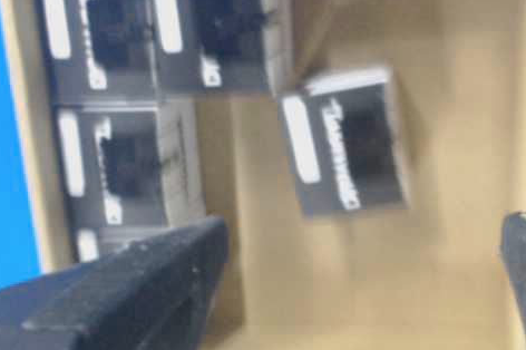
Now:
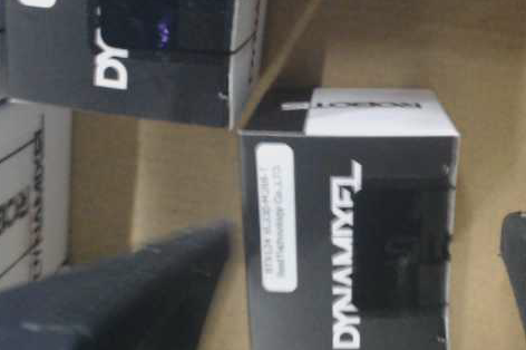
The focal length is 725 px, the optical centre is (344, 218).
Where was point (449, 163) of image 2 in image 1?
[386, 96]
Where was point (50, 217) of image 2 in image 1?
[189, 171]
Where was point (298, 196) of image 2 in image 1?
[312, 127]
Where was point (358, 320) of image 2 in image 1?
[356, 192]
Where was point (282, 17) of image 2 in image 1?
[302, 38]
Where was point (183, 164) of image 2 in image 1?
[259, 133]
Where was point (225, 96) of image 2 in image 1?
[268, 81]
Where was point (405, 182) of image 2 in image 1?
[365, 110]
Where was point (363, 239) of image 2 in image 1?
[350, 145]
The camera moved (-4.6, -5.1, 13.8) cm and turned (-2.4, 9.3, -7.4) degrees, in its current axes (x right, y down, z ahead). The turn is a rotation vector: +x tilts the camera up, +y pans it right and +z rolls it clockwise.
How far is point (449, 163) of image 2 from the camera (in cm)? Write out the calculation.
Same point in image 1: (386, 96)
Lens distortion: small
Corrected for the turn = (386, 96) rotated by (2.4, -9.3, 7.4) degrees = (286, 63)
Shift in x = 286 - 449 = -163 px
Pixels from centre = 286 - 344 = -58 px
Depth = (focal length * move right - pixels from centre * move ahead) / shift = (725 * (-4.6) - (-58) * 13.8) / (-163) = (-3335 - (-800.4)) / (-163) = -2534.6 / (-163) = 15.5 cm
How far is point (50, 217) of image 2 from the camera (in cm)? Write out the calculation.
Same point in image 1: (189, 171)
Lens distortion: small
Corrected for the turn = (189, 171) rotated by (2.4, -9.3, 7.4) degrees = (70, 109)
Shift in y = 109 - 217 = -108 px
Pixels from centre = 109 - 218 = -109 px
Depth = (focal length * move down - pixels from centre * move ahead) / shift = (725 * (-5.1) - (-109) * 13.8) / (-108) = (-3697.5 - (-1504.2)) / (-108) = -2193.3 / (-108) = 20.3 cm
